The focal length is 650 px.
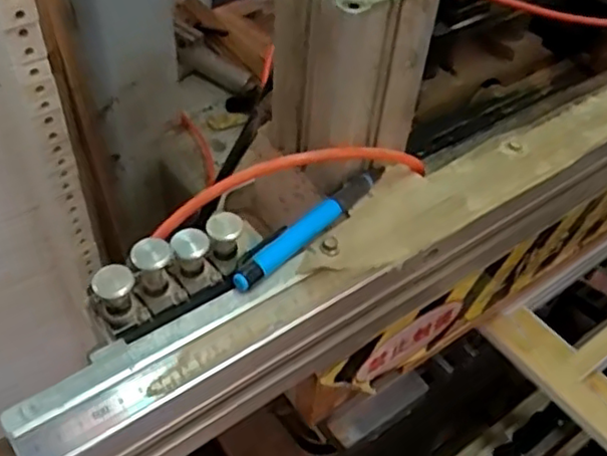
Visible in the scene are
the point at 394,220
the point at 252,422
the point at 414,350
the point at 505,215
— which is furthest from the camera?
the point at 252,422

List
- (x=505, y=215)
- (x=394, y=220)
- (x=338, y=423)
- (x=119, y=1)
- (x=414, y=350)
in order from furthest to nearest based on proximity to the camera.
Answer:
(x=119, y=1)
(x=338, y=423)
(x=414, y=350)
(x=505, y=215)
(x=394, y=220)

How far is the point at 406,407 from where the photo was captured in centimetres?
57.9

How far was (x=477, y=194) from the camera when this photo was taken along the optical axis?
1.288 ft

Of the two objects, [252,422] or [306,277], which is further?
[252,422]

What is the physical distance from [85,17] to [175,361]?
1.941 ft

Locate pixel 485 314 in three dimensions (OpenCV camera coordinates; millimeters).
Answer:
(151, 72, 539)

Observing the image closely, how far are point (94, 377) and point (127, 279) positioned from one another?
4.6cm

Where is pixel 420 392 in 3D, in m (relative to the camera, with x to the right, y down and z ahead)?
(0.107, 0.150, 0.590)

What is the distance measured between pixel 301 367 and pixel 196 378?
84 mm

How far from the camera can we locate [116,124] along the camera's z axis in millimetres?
911

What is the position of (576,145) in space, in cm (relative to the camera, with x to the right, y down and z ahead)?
(18.2, -5.5, 43.0)

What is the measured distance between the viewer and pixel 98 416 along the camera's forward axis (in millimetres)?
291

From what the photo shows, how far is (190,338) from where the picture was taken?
1.026ft

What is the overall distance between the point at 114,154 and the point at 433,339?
62.1 centimetres

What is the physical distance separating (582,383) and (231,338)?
36.2 cm

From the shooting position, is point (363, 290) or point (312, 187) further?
point (312, 187)

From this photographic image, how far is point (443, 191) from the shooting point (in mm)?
391

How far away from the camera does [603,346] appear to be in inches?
22.67

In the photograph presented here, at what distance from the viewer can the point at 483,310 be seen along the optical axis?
53.0 centimetres

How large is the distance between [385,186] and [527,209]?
0.397 ft

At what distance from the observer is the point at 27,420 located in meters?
0.282

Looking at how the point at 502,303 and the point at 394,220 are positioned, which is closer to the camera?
the point at 394,220
